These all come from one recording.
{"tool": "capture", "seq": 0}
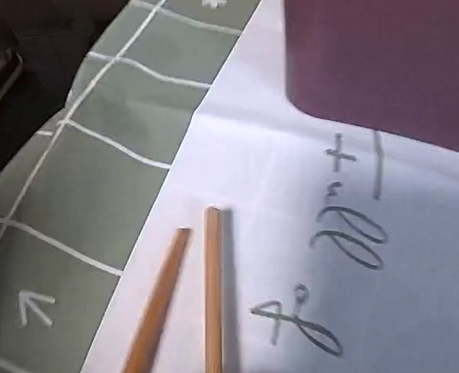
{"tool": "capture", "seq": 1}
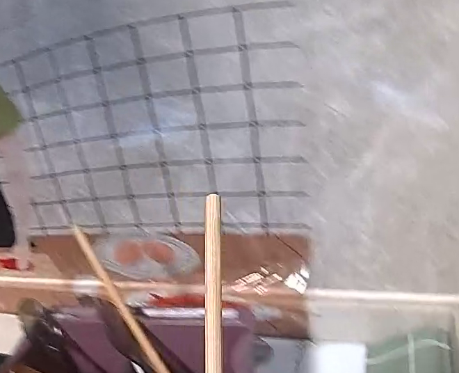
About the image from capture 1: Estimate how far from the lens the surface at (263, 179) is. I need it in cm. About 34.6 cm.
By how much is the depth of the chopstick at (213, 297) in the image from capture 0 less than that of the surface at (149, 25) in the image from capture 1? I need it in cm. 17.4 cm.
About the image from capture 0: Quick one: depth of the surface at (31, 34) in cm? About 24.2 cm.
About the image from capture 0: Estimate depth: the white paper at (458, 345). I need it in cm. About 12.2 cm.
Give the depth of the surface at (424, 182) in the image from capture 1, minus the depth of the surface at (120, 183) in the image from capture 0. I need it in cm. 14.7 cm.
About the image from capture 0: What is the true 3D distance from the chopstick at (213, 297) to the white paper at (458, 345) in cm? About 8.5 cm.
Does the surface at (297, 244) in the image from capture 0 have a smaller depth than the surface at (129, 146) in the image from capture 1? Yep.
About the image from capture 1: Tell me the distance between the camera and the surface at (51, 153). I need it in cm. About 38.5 cm.
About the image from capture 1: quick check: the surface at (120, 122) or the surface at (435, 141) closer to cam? The surface at (435, 141).
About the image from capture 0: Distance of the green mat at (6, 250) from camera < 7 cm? Nope.
